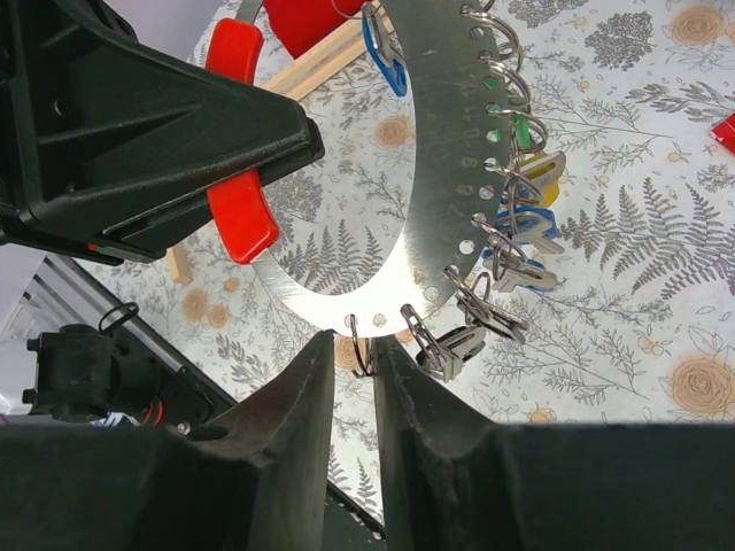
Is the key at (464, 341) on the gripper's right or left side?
Right.

